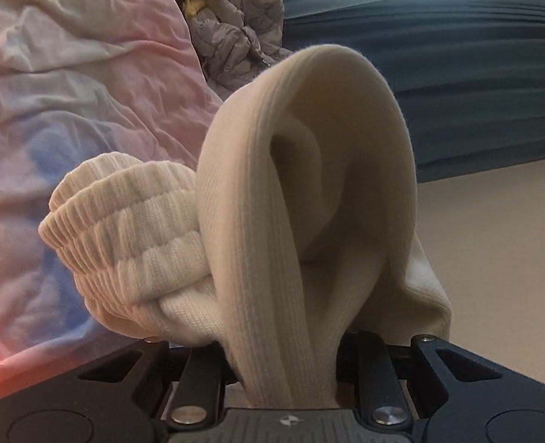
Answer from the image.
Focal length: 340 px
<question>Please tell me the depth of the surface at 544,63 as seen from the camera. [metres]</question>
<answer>1.318 m, roughly.</answer>
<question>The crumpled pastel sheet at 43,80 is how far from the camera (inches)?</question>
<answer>Around 8.4 in.</answer>
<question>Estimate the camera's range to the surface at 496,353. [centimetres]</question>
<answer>It's roughly 115.8 cm from the lens.</answer>
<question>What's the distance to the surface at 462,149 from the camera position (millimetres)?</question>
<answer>The depth is 1801 mm.</answer>
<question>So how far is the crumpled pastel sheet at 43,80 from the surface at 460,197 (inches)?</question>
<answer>Best guess: 81.8 in.</answer>
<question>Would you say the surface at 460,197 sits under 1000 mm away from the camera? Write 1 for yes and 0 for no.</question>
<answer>0</answer>
